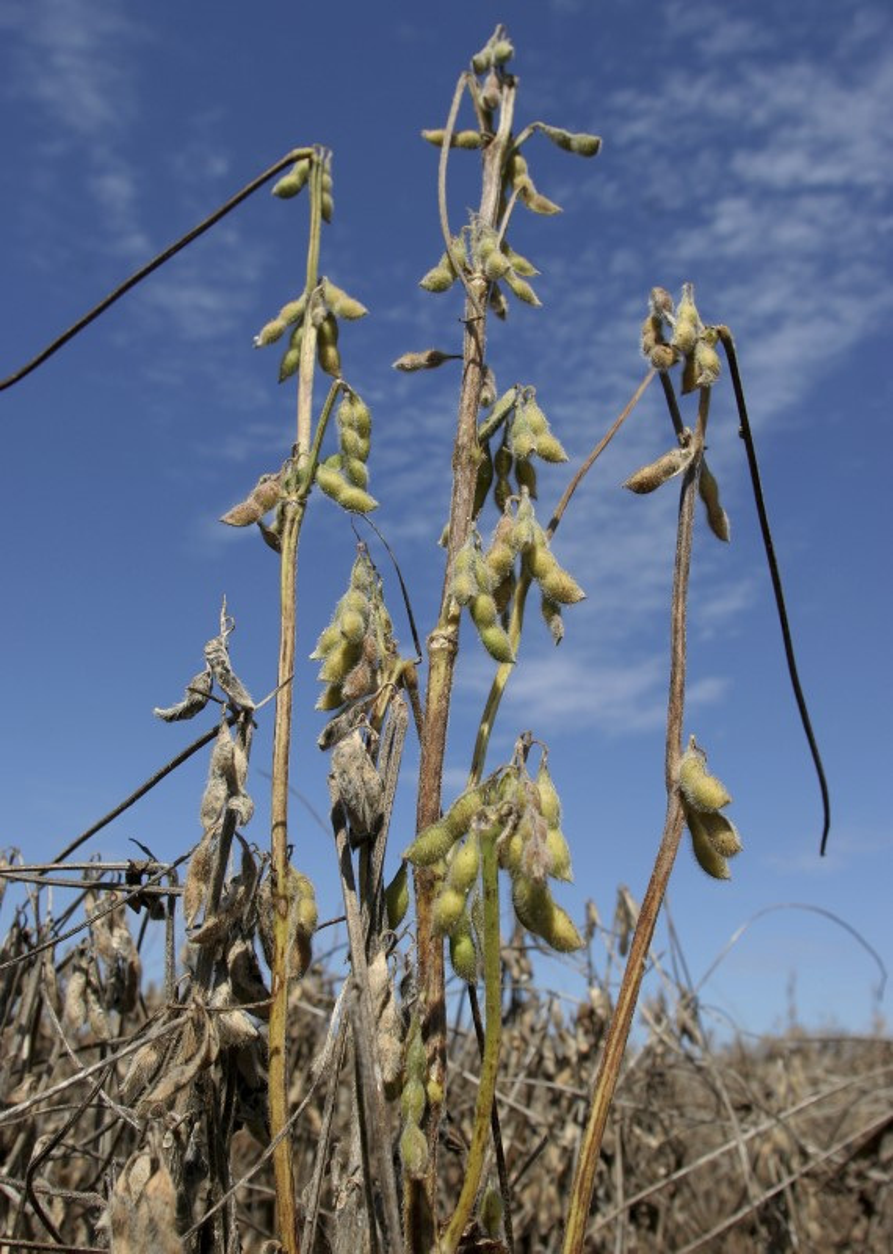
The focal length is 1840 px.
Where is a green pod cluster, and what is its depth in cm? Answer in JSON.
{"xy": [414, 1104], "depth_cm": 81.0}
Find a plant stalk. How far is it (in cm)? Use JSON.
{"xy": [444, 641], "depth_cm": 90.3}
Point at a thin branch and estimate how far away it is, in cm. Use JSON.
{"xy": [777, 576], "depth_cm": 91.5}
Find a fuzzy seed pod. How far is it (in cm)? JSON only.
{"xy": [713, 503], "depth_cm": 91.8}
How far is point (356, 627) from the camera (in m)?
0.929
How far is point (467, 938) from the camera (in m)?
0.833
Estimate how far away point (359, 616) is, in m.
0.934
